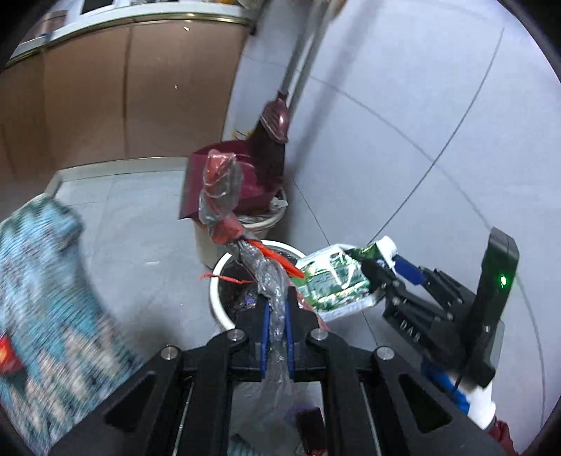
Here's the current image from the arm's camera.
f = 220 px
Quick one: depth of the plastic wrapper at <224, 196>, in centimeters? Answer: The camera is 10.5 cm from the plastic wrapper at <224, 196>.
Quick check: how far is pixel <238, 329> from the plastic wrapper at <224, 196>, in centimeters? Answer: Just about 6.4 cm.
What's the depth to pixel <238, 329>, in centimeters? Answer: About 8.4 cm from the camera.
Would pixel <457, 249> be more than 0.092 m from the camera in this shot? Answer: Yep
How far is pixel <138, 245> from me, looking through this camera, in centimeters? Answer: 67.4 cm from the camera.
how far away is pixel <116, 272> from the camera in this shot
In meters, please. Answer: Roughly 0.582 m.
